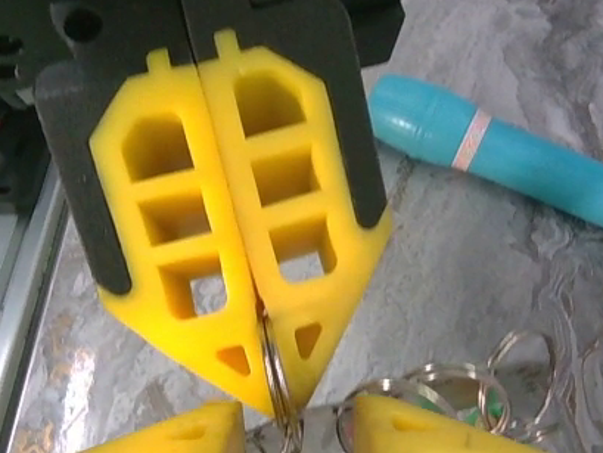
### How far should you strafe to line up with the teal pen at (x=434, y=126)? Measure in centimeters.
right: 8.0

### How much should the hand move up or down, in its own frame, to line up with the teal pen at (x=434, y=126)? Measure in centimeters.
down: 2.6

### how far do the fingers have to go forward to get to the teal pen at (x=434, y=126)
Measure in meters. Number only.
0.250

